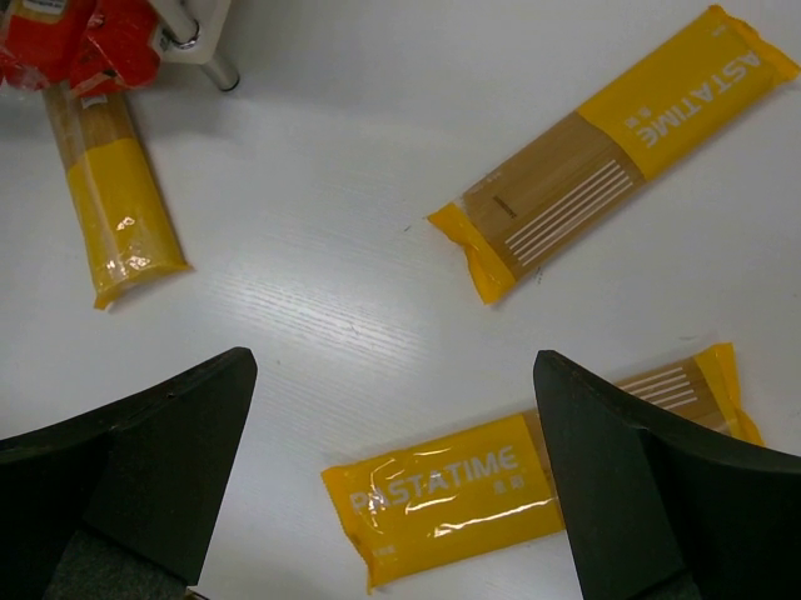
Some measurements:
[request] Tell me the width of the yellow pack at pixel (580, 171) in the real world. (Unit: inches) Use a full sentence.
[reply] Width-wise, the yellow pack at pixel (580, 171) comes in at 3.4 inches.
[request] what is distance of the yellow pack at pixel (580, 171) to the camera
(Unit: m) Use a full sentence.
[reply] In camera coordinates, the yellow pack at pixel (580, 171) has a depth of 0.390 meters.
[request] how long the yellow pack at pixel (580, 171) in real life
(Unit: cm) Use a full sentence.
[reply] Along its longest axis, the yellow pack at pixel (580, 171) measures 29.0 centimeters.
